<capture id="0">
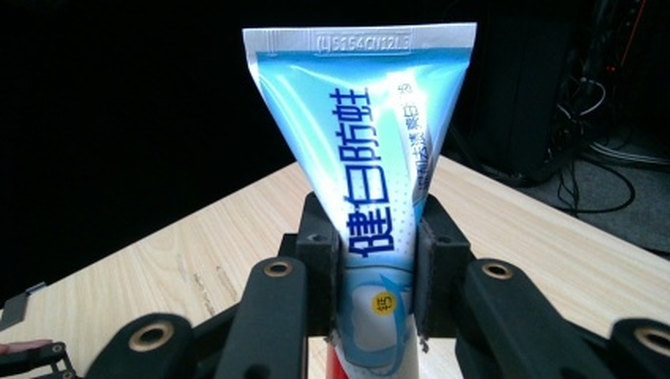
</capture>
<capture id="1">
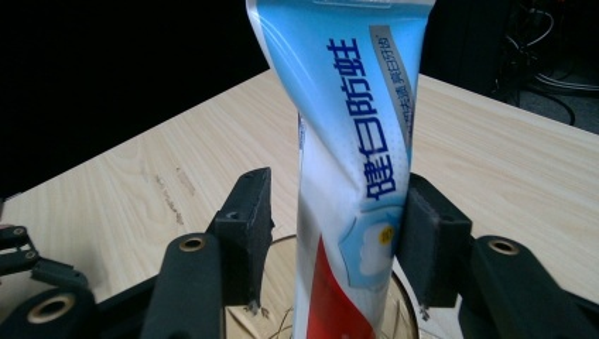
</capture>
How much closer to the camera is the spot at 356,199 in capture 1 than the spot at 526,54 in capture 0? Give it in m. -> 1.016 metres
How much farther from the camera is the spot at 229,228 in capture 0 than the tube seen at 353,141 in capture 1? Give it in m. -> 0.341 metres
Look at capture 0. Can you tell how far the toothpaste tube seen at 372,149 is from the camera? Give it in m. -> approx. 0.084 metres
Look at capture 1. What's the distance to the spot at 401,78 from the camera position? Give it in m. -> approx. 0.082 metres
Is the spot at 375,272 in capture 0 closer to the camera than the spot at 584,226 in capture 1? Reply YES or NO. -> YES
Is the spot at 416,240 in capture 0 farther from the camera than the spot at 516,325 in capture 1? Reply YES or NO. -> YES
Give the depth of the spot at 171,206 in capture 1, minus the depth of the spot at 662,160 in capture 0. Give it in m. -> -0.965 metres
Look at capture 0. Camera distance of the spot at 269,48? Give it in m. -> approx. 0.089 metres
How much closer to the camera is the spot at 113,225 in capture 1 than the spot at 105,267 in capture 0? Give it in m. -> 0.096 metres
